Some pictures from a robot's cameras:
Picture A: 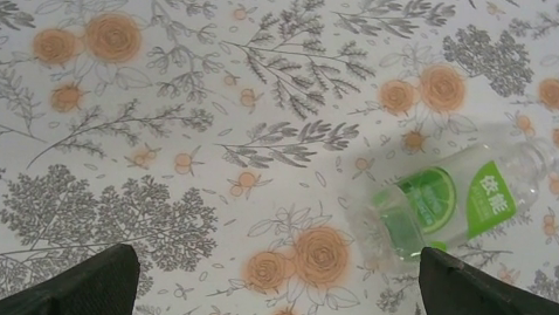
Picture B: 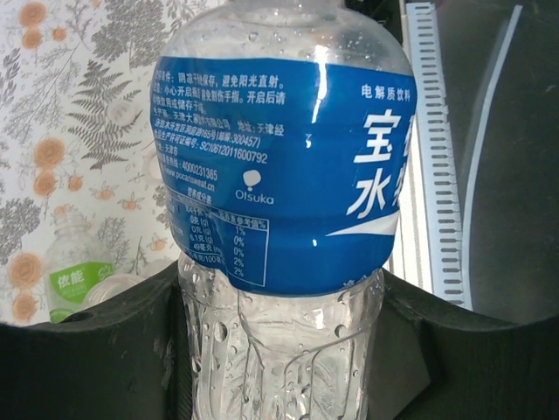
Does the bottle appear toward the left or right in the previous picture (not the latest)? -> Right
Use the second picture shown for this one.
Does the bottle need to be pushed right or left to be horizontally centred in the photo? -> Right
